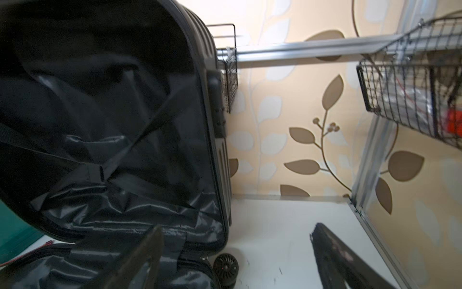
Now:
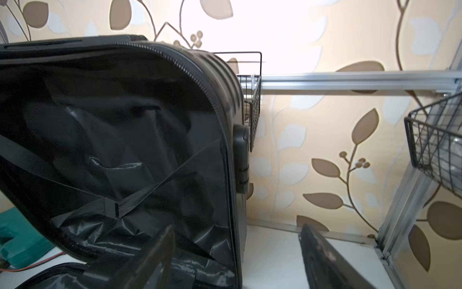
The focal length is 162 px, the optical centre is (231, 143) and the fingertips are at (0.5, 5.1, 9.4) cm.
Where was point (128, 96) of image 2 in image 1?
[105, 53]
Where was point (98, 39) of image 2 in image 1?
out of view
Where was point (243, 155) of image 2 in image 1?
[217, 96]
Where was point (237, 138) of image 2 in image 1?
[211, 81]
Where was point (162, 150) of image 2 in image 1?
[142, 114]
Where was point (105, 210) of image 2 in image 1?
[90, 176]
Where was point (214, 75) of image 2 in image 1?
[188, 16]
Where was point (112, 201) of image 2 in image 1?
[96, 164]
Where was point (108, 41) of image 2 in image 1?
out of view
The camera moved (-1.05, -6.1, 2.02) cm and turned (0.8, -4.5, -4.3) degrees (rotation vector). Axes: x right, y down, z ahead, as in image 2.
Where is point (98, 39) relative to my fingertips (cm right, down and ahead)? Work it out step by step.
Match in image 1: out of view, so can't triangulate
Depth: about 12.3 cm
Right of the camera: about -10.2 cm
Down from the camera: about -7.3 cm
From the fingertips = (right, down, depth) - fingertips = (-10.2, -7.3, 12.3) - (0.5, 5.1, 9.4) = (-10.7, -12.4, 2.9) cm
Is that point where the fingertips would close? no
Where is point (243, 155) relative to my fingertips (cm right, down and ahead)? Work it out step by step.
Match in image 1: (217, 96)
Lens distortion: small, but non-square pixels can throw off triangulation
Depth: about 16.8 cm
Right of the camera = (x - centre x) * depth / focal length = (243 - 231) * 16.8 / 162 = 1.2 cm
Down from the camera = (y - centre y) * depth / focal length = (155 - 143) * 16.8 / 162 = 1.2 cm
From the fingertips = (right, down, depth) - fingertips = (1.2, 1.2, 16.8) - (0.5, 5.1, 9.4) = (0.7, -3.9, 7.4) cm
Is that point where the fingertips would close? no
